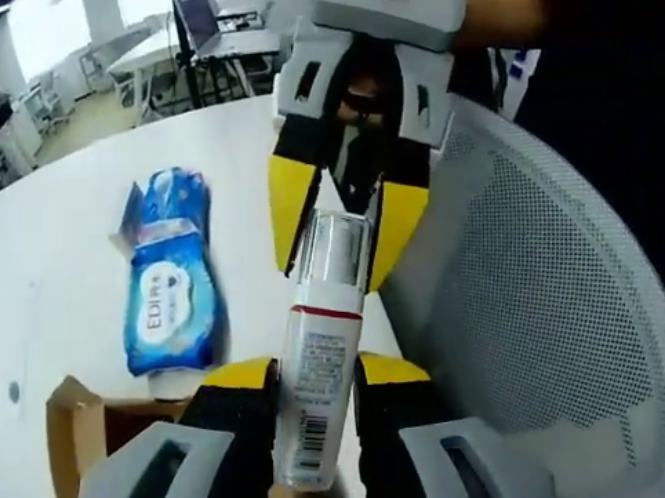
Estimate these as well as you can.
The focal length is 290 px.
What's the depth to the spot at pixel [308, 126]? 11.9 centimetres
The spot at pixel [453, 236] is how far from the camera? 26.5 centimetres
which is deeper the spot at pixel [225, 73] or the spot at pixel [140, 84] the spot at pixel [225, 73]
Which one is closer up, the spot at pixel [119, 333] or the spot at pixel [465, 98]? the spot at pixel [465, 98]
Where along the depth axis is the spot at pixel [171, 87], counting from the camera? 190.9 centimetres
Calculate the distance from the spot at pixel [171, 87] to the spot at pixel [225, 73]. 52.9 centimetres
Estimate the true distance between the spot at pixel [308, 126] and the spot at pixel [119, 333]. 36.0 centimetres
